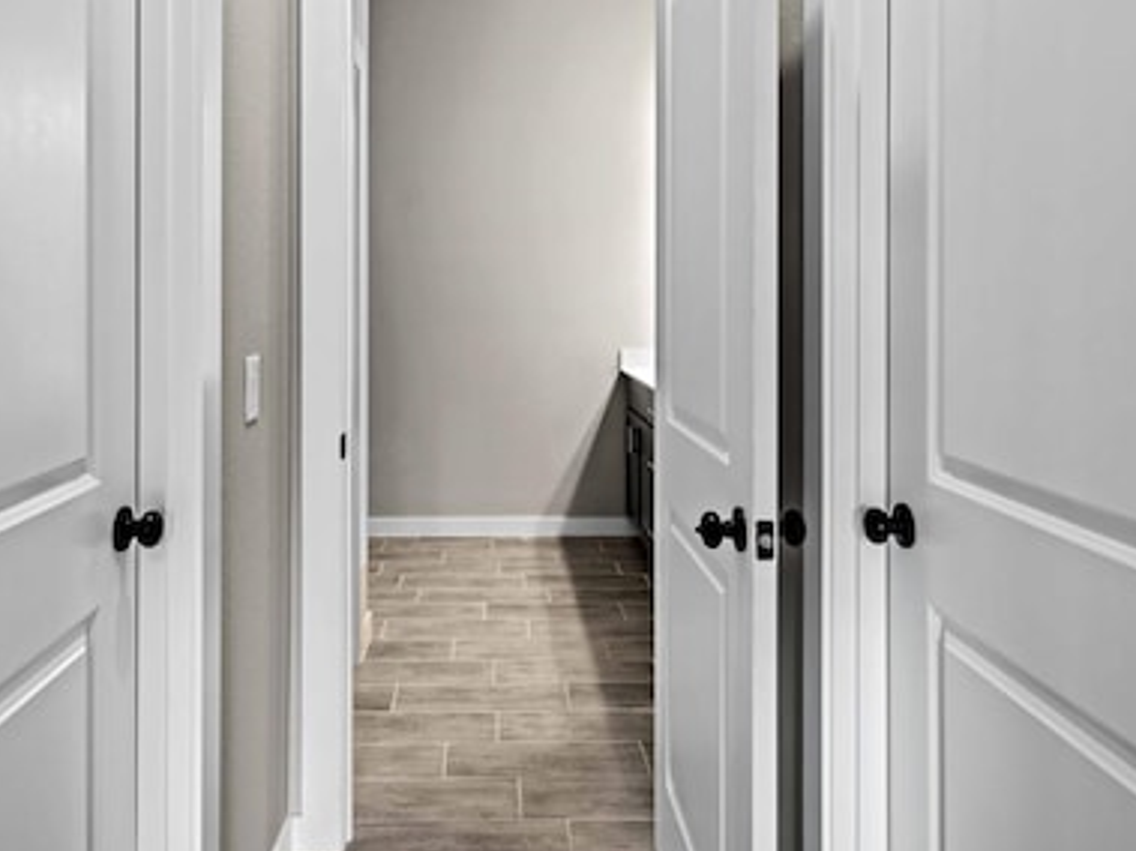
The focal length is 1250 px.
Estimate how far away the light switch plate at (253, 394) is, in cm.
221.0
